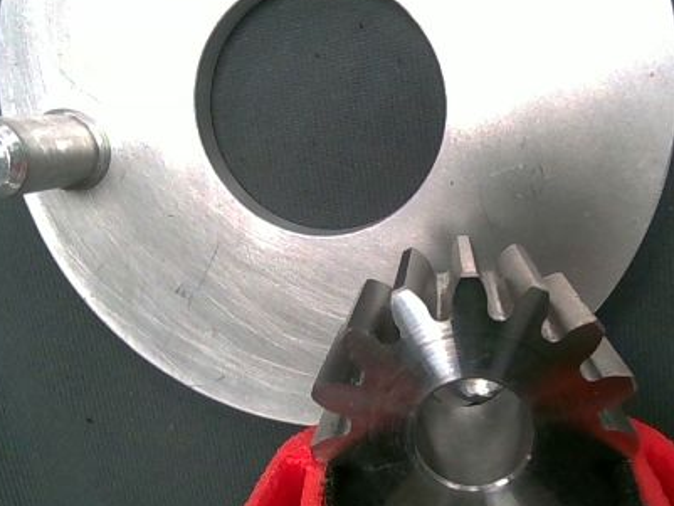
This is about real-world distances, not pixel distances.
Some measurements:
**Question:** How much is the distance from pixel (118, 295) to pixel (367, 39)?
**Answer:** About 74 millimeters

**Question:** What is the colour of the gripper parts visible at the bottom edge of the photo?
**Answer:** Bright red

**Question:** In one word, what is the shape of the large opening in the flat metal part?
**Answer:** Circular

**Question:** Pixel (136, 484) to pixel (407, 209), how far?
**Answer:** About 95 millimeters

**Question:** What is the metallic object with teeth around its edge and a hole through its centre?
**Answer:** A metal gear

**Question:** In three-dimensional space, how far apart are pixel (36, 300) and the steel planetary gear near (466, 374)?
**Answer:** About 113 millimeters

